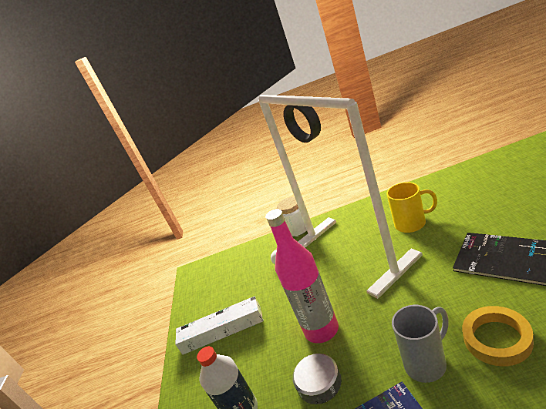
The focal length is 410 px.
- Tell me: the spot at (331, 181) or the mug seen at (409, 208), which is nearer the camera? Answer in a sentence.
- From the camera's viewpoint, the closer of the spot at (331, 181) and the mug seen at (409, 208) is the mug seen at (409, 208).
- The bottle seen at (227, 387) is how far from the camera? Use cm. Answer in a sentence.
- The z-distance from the camera to the bottle seen at (227, 387) is 69.9 centimetres.
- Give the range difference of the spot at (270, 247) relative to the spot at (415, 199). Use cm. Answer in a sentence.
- Behind the spot at (415, 199), at a greater camera distance, sits the spot at (270, 247), by 19.7 centimetres.
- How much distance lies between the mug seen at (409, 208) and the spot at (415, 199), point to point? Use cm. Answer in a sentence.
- Measured in 3D, the distance from the mug seen at (409, 208) to the spot at (415, 199) is 2.5 centimetres.
